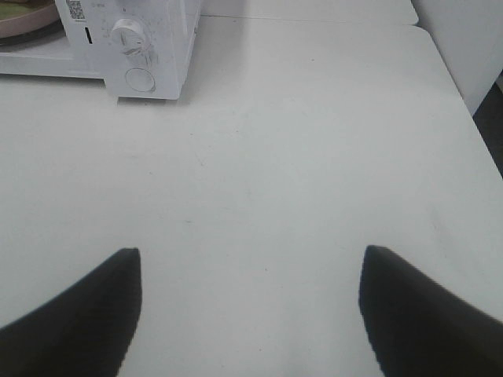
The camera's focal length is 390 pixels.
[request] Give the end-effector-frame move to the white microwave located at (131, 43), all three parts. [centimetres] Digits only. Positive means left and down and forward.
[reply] (12.4, -5.1, 36.0)
